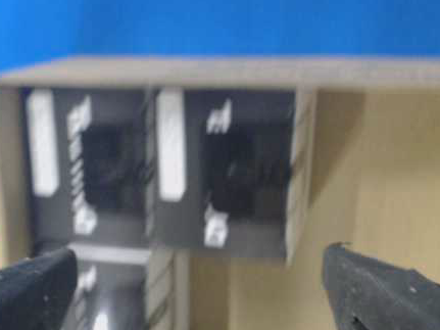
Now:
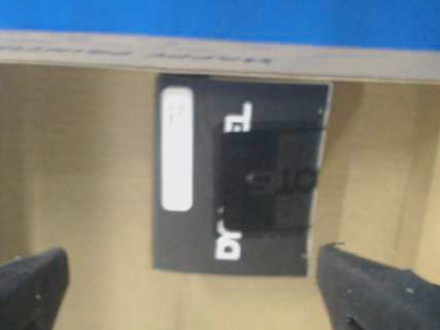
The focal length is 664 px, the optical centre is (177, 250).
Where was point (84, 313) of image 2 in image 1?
[279, 318]
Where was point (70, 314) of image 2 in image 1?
[267, 319]
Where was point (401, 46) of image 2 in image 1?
out of view
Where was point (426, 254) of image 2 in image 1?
out of view
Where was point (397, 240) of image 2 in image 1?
out of view
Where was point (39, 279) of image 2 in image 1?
on the gripper
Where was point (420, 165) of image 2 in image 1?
out of view
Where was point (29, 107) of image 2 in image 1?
hidden
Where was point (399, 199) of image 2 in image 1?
out of view
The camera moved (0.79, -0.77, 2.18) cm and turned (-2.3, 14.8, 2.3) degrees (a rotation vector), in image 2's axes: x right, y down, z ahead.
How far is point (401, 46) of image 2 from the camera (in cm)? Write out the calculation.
In image 1: out of view, so can't triangulate
Estimated depth ~ 22.4 cm
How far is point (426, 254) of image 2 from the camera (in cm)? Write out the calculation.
In image 1: out of view, so can't triangulate
Estimated depth ~ 22.8 cm
